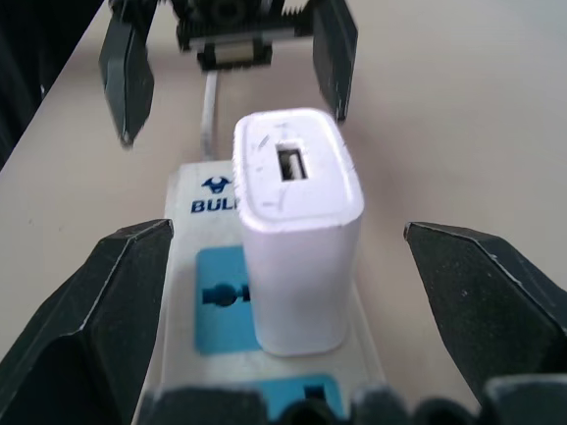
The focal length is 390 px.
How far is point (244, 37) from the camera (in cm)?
17.5
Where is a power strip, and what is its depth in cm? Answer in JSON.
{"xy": [207, 346], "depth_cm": 10.4}
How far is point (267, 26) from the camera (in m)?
0.173
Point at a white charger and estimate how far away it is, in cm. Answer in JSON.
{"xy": [296, 180], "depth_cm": 8.4}
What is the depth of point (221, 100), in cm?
23.0
